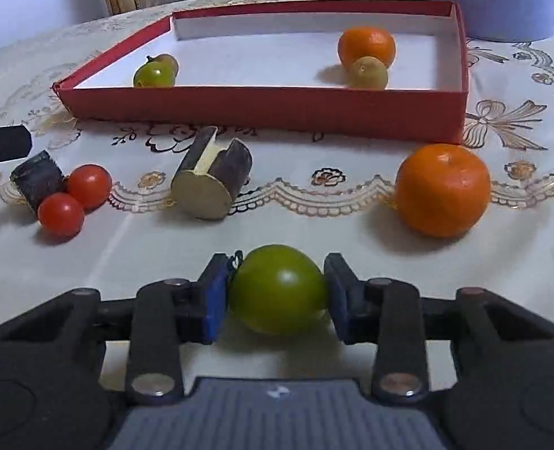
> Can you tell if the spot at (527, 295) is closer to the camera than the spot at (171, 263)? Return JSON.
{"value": true}
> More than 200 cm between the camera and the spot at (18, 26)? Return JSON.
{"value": false}
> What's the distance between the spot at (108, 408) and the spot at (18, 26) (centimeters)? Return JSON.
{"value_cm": 113.6}
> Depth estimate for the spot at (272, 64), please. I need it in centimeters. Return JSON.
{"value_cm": 35.3}
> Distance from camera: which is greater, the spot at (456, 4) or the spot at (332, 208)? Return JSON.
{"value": "spot at (456, 4)"}
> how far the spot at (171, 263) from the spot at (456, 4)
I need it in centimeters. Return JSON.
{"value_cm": 32.6}
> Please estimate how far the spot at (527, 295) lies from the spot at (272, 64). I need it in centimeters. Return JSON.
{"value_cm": 28.7}
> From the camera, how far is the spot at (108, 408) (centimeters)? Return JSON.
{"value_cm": 5.3}
